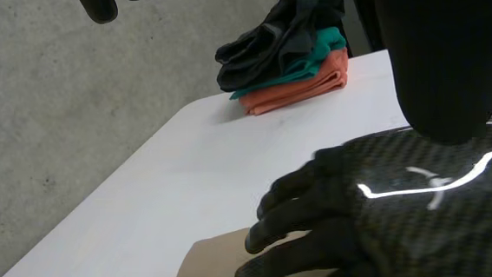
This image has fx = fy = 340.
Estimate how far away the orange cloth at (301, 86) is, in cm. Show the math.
Physical span ≈ 21.2 cm
Opposite edges: (248, 114), (347, 64)
Span in pixels = √((347 − 248)² + (114 − 64)²) = 111 px
Depth = focal length × physical span ÷ span in pixels = 340 × 21.2 ÷ 111 = 64.9 cm
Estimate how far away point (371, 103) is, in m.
0.52
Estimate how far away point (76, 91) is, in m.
0.71
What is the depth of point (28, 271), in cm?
51.8
